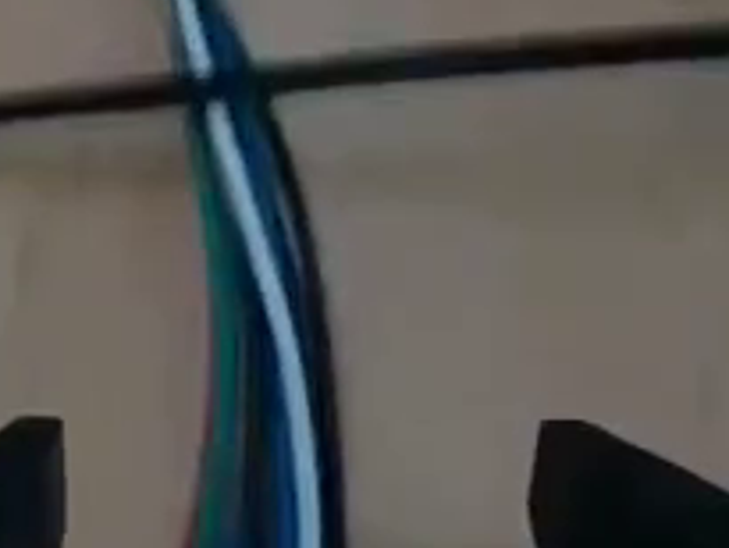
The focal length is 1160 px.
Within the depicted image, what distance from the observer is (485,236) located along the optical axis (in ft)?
0.538

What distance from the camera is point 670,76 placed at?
0.559ft

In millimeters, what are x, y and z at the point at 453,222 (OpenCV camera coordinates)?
(12, -7, 165)

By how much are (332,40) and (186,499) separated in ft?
0.232

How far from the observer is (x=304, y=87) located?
0.171 meters

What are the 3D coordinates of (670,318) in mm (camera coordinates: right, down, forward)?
(39, 6, 160)

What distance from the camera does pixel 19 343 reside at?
0.529ft

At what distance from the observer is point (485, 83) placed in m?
0.172

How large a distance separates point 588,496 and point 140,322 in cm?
8.3

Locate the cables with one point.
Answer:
(232,336)

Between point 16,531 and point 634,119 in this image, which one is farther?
point 634,119

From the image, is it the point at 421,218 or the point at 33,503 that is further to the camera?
the point at 421,218

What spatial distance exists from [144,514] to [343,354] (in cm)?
3.4

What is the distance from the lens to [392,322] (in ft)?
0.526

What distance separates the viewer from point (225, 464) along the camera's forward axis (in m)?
0.154

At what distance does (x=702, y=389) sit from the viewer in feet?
0.514
